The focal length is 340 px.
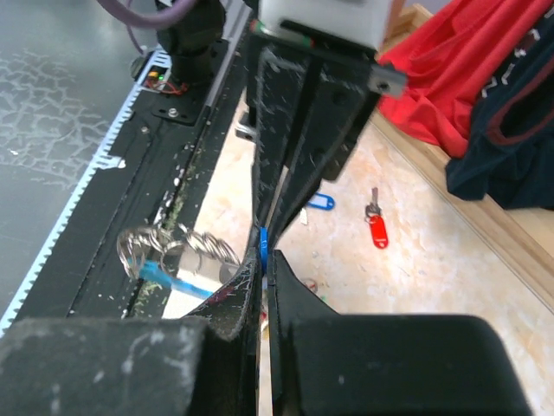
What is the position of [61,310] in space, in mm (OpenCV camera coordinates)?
(-247, 114, 383)

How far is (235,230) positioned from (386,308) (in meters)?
0.22

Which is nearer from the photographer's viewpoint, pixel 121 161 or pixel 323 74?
pixel 323 74

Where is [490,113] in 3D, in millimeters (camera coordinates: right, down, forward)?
(242, -110, 380)

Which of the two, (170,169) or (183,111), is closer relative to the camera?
(170,169)

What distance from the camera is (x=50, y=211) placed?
0.43 meters

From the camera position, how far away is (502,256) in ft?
1.53

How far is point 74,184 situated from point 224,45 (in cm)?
35.0

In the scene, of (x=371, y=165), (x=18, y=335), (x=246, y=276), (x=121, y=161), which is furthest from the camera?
(x=371, y=165)

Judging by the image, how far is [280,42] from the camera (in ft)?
0.50

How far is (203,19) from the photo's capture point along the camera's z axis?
44.0 cm

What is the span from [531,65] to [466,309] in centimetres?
29.0

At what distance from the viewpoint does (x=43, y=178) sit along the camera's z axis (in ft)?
1.49

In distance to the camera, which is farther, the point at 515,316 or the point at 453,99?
the point at 453,99

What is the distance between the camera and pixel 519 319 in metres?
0.44

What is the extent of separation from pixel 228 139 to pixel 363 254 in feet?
0.86

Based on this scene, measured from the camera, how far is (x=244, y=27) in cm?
63.5

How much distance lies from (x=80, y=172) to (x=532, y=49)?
0.55 metres

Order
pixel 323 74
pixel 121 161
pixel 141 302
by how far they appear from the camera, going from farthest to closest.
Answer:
pixel 121 161 → pixel 141 302 → pixel 323 74

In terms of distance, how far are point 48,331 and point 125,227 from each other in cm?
43.9

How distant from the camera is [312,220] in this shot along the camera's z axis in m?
0.47

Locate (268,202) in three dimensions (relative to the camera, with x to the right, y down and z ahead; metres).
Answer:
(-0.004, -0.005, 0.189)

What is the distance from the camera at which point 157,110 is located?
1.702 ft
